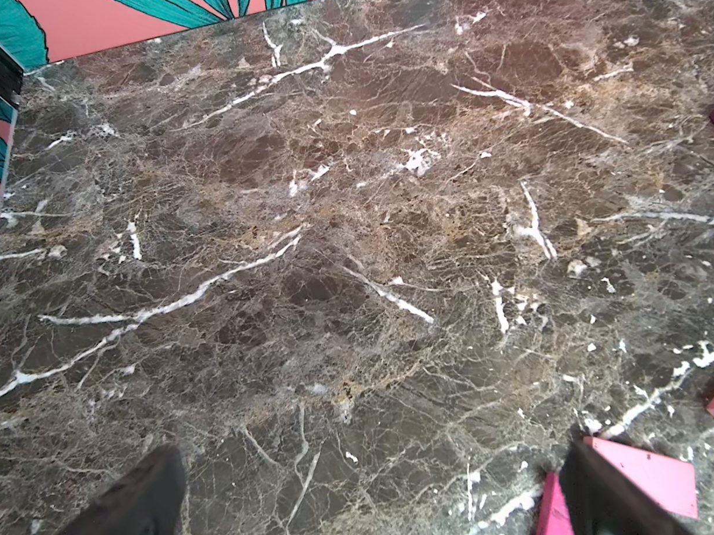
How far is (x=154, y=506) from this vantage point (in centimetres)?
8.9

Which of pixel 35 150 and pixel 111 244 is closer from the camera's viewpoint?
pixel 111 244

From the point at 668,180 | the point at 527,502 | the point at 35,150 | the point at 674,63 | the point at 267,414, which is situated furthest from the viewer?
the point at 35,150

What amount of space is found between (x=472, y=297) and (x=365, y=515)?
0.163 metres

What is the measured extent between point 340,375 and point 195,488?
0.121 meters

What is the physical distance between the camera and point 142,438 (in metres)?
0.300

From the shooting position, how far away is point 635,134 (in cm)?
34.8

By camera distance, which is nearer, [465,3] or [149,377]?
[149,377]

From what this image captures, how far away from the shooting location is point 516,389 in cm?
28.5

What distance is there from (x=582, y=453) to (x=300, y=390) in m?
0.235

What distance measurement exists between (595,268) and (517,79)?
19.7cm

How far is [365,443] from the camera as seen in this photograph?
11.16 inches

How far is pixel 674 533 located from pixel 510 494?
22.5cm

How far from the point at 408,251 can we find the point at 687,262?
0.222 m

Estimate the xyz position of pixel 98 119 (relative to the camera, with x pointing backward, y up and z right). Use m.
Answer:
(-0.418, 0.149, -0.273)

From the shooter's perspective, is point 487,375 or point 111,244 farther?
point 111,244

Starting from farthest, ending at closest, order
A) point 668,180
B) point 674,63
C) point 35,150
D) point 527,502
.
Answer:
point 35,150, point 674,63, point 668,180, point 527,502

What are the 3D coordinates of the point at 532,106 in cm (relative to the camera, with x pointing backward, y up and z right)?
(-37.0, 14.8, 17.2)

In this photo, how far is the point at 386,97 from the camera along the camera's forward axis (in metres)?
0.391

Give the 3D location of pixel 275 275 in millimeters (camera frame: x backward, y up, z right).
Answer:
(-335, -5, -68)

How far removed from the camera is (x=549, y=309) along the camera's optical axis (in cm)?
30.2

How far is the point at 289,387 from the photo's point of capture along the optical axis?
11.88 inches

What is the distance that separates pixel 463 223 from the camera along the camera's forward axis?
33.4 cm
